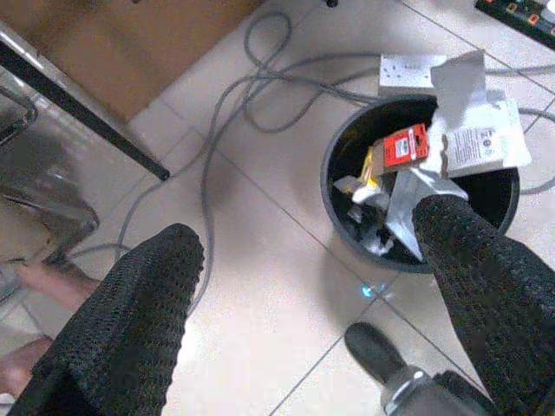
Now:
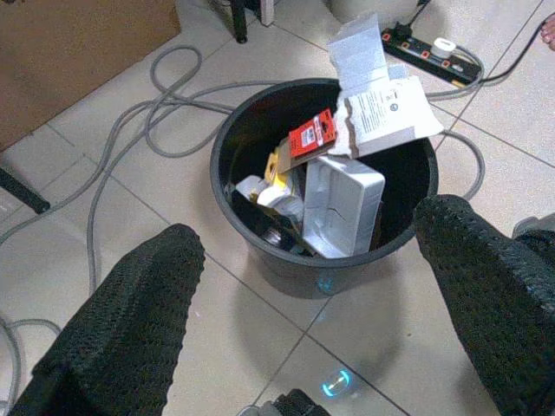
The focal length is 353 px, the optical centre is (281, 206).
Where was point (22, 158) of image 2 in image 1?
[142, 130]
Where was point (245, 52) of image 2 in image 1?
[336, 18]
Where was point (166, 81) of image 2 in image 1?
[259, 53]
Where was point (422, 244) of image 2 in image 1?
on the gripper
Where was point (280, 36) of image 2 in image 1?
out of view
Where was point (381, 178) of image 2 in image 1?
[464, 195]
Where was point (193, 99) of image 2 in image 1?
[285, 72]
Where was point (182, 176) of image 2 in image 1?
[276, 151]
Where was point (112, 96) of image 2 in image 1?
[211, 69]
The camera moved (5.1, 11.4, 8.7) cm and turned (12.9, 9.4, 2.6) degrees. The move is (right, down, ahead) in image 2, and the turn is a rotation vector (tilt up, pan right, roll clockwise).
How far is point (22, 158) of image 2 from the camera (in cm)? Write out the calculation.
In image 1: (142, 130)
Lens distortion: small
With the camera's turn undone = (142, 130) rotated by (-12.9, -9.4, -2.6) degrees = (72, 216)
Disparity in y = 216 - 158 = 58 px
Pixels from centre = 216 - 206 = 10 px
Depth = (focal length * move down - pixels from centre * move ahead) / disparity = (353 * 11.4 - 10 * 8.7) / 58 = (4024.2 - 87) / 58 = 3937.2 / 58 = 67.9 cm
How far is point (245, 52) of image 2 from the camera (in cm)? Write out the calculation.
In image 1: (336, 18)
Lens distortion: small
With the camera's turn undone = (336, 18) rotated by (-12.9, -9.4, -2.6) degrees = (269, 111)
Disparity in y = 111 - 52 = 59 px
Pixels from centre = 111 - 206 = -95 px
Depth = (focal length * move down - pixels from centre * move ahead) / disparity = (353 * 11.4 - (-95) * 8.7) / 59 = (4024.2 - (-826.5)) / 59 = 4850.7 / 59 = 82.2 cm
